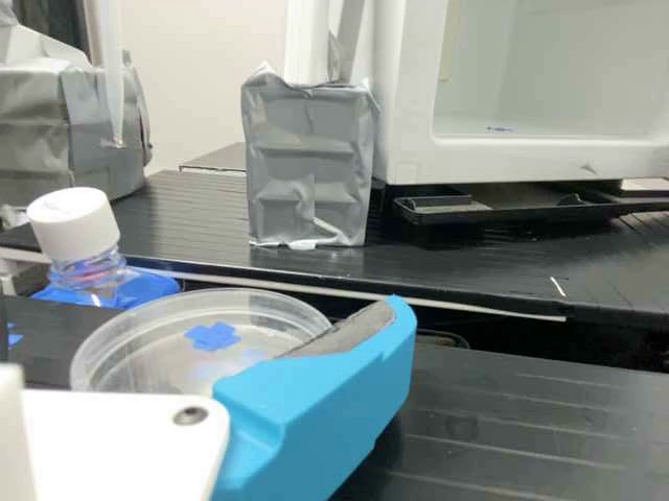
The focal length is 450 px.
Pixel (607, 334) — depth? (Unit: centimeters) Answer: 29.4cm.
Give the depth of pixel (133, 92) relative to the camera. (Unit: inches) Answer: 17.0in.
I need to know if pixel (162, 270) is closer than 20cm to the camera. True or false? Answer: False.
